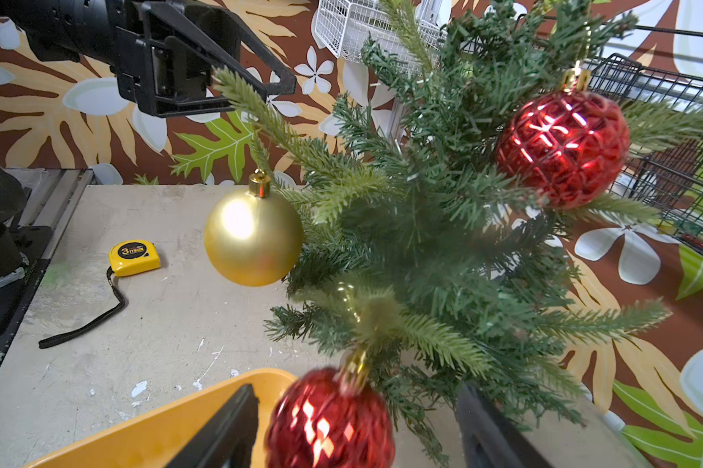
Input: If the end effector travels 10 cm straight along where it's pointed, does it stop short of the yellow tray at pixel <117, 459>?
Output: nope
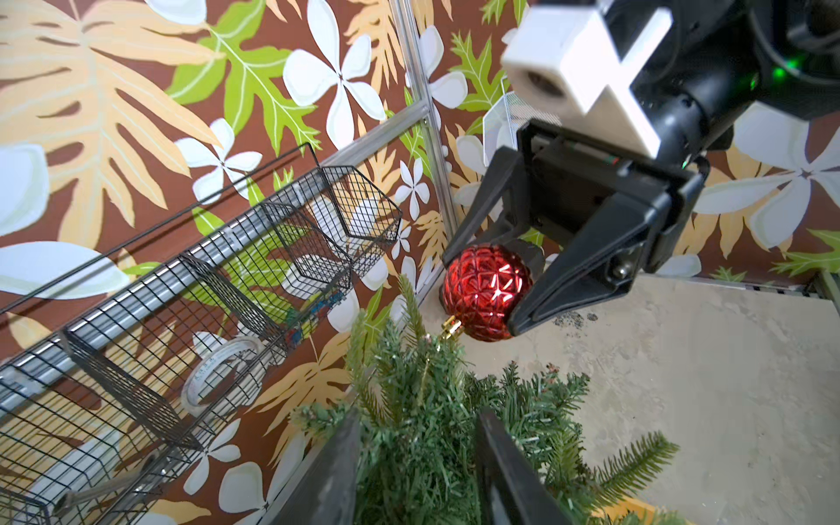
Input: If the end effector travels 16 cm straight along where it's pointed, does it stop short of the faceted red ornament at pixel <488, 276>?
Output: nope
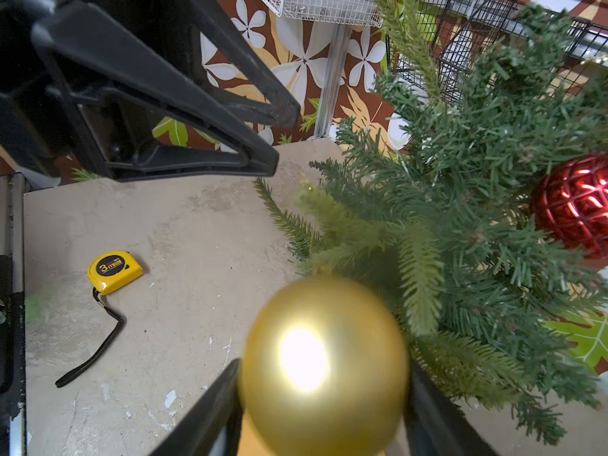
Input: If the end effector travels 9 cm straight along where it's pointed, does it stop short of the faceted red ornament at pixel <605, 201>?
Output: nope
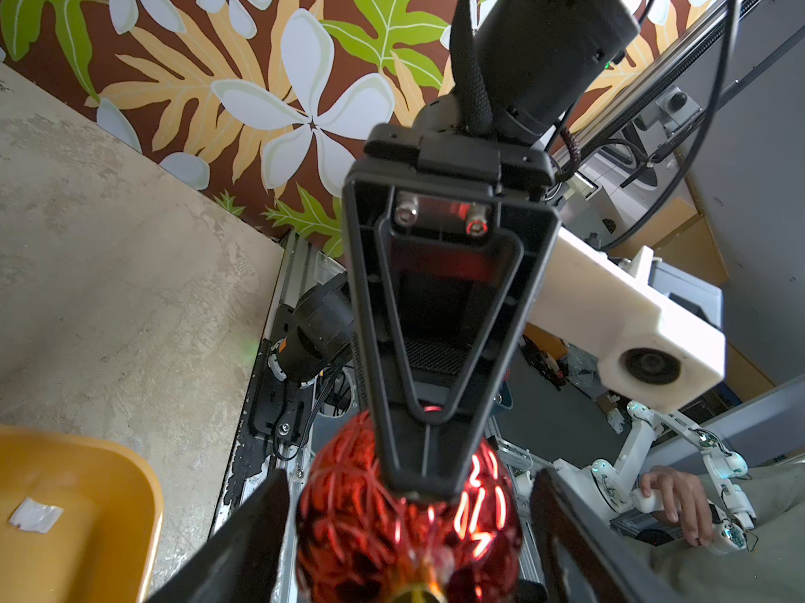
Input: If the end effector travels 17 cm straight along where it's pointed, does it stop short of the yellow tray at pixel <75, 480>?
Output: nope
